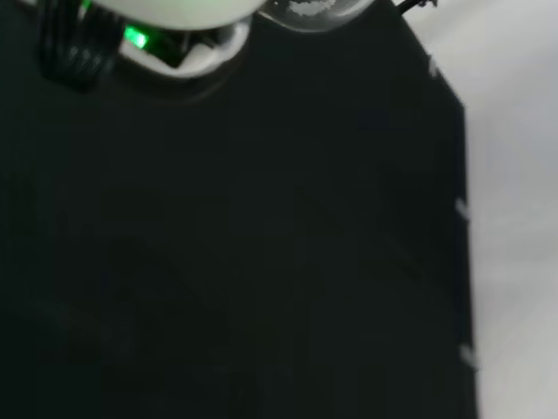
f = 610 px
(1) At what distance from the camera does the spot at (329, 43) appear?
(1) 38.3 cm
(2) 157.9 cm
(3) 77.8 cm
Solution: (3)
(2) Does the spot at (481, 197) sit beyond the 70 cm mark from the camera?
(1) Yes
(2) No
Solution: (1)
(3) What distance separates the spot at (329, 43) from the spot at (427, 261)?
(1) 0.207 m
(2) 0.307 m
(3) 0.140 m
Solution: (2)
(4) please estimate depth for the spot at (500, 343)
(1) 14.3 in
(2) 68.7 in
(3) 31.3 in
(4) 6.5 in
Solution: (3)
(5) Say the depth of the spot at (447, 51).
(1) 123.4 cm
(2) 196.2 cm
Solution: (1)
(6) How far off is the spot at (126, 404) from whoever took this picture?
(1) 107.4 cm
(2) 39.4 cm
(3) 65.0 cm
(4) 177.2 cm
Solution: (2)
